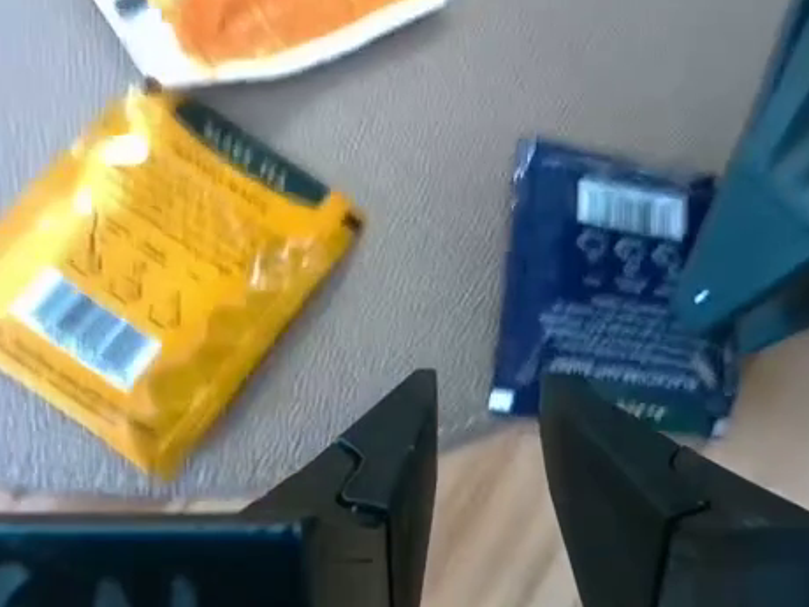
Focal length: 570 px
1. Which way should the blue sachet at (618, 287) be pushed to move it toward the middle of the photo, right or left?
left
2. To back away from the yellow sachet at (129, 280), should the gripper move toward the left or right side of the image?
right
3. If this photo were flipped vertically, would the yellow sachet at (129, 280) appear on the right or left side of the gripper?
left
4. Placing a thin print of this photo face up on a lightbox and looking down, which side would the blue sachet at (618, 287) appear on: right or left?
right
